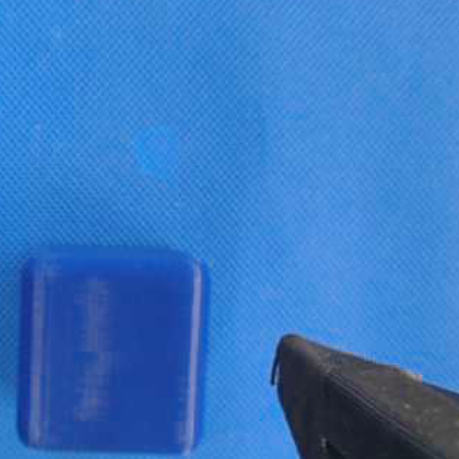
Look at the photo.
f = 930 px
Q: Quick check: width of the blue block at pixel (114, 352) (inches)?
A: 1.4 inches
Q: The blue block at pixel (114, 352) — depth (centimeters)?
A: 17.7 centimeters
